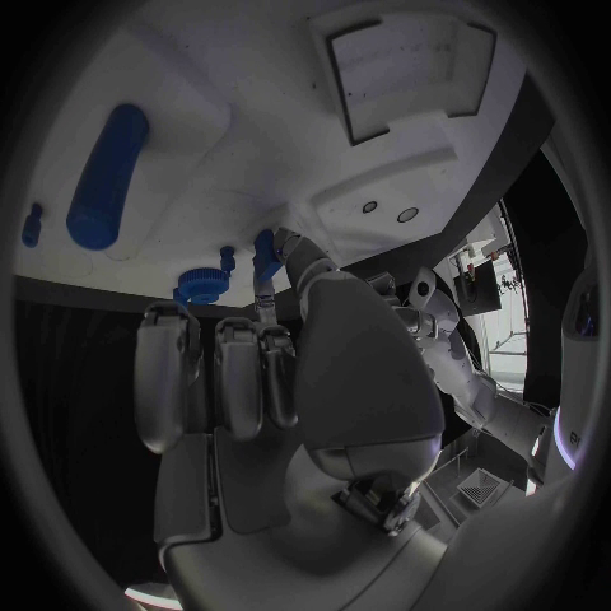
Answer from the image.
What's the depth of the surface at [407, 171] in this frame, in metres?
0.089 m

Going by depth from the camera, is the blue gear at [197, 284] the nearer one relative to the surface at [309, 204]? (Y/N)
N

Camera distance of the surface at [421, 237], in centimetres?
20.7 cm

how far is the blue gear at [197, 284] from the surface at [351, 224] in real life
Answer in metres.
0.165 m

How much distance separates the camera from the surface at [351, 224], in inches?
5.7 in

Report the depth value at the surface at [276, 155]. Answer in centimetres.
7.9 cm

